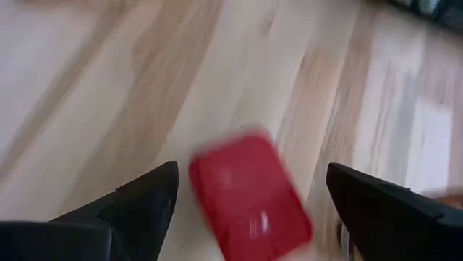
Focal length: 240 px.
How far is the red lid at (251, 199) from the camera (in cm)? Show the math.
Real size ≈ 4.6 cm
Edges: (208, 220), (290, 181)
Apparent size = √((290 − 208)² + (220 − 181)²) = 91 px
Depth = focal length × real size / apparent size = 240 × 4.6 / 91 = 12.1 cm
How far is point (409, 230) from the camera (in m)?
0.065
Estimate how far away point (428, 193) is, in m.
0.225
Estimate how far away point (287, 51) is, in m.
0.249
